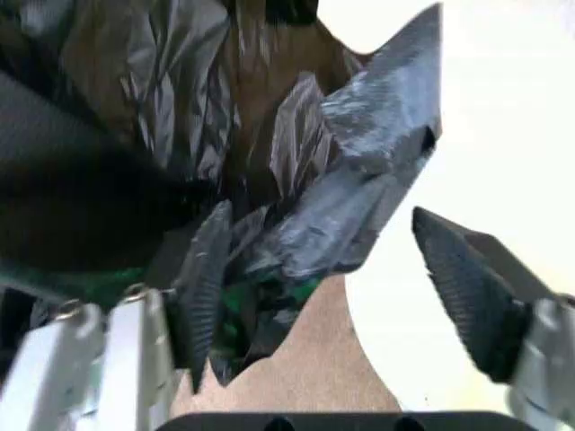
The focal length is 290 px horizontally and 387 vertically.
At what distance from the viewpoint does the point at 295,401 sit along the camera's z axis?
0.52m

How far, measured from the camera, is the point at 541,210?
298mm

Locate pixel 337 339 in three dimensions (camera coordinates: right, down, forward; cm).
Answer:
(10.5, 17.4, 55.0)

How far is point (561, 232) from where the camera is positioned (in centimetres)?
29.3

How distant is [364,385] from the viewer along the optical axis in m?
0.48

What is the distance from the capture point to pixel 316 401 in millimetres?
505

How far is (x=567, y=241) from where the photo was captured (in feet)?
0.97

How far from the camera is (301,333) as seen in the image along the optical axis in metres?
0.59

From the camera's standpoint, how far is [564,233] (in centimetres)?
29.4

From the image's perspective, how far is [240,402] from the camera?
1.867 ft

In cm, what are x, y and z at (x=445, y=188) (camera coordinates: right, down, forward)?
(19.4, -2.5, 34.4)
